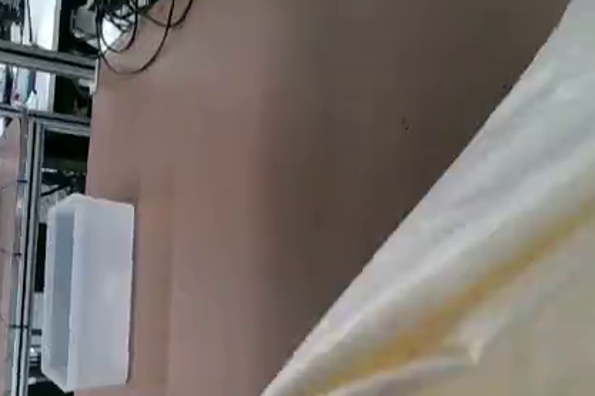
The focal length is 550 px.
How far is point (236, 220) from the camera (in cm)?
60.9
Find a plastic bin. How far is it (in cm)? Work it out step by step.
Location: (89, 231)
Opposite edges: (83, 387), (91, 198)
Apparent size = √((91 - 83)² + (387 - 198)²) = 189 px
Actual size ≈ 30.0 cm
Depth = focal length · actual size / apparent size = 550 · 30.0 / 189 = 87.3 cm
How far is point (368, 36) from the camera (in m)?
0.434
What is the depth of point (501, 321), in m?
0.169
